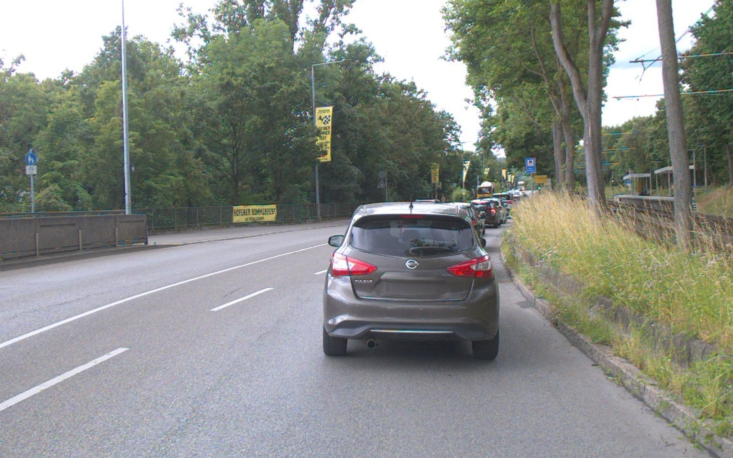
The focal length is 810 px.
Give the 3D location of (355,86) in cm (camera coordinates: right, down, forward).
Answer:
(-103, -1216, 7203)

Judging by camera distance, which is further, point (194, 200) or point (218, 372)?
point (194, 200)

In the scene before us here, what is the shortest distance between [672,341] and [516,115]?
45.9 m

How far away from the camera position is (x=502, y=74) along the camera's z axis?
32606 millimetres

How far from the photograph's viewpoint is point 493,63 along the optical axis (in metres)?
30.2

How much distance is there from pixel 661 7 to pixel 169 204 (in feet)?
107

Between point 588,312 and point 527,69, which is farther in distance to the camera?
point 527,69

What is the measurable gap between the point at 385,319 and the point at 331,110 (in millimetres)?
48689

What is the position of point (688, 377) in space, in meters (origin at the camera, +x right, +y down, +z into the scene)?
(2.42, 1.07, 6.15)

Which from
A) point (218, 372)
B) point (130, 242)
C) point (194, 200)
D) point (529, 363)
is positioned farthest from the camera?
point (194, 200)

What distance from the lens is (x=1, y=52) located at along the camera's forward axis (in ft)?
120

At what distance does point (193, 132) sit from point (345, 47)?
91.6ft

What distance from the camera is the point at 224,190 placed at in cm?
5219

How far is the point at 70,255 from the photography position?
2036cm

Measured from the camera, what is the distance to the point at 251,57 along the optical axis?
58894mm

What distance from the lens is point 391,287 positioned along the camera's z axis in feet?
25.1

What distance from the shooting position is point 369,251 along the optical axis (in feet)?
25.4

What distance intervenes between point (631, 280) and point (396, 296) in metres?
2.98

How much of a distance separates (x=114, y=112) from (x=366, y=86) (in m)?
38.8

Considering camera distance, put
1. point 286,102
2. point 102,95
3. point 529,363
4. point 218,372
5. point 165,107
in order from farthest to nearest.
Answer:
1. point 286,102
2. point 165,107
3. point 102,95
4. point 529,363
5. point 218,372

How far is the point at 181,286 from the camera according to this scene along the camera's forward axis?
14.5 metres

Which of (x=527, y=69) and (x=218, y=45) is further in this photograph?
(x=218, y=45)

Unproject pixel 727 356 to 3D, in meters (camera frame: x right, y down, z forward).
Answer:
(2.55, 0.86, 5.77)
